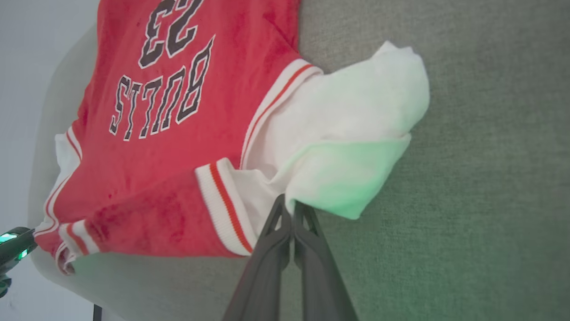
Input: Is pixel (363, 291) less than 80 mm from the camera?
Output: nope
Input: what depth is pixel (288, 106) at
Tell me briefly.
Output: Around 131 mm.
Input: What depth would a depth sensor at the camera report for pixel (486, 24)? Tell me briefly.
Output: 102 mm.
Input: Where along the depth axis is pixel (179, 158), counting from the camera? Tell me briefly.
Output: About 187 mm from the camera.
Input: Who's farther from the camera here, pixel (160, 291) or pixel (359, 39)? Answer in a sentence.
Output: That would be pixel (160, 291).
Input: depth from camera for pixel (458, 55)
Tell me briefly.
Output: Estimated at 107 mm.
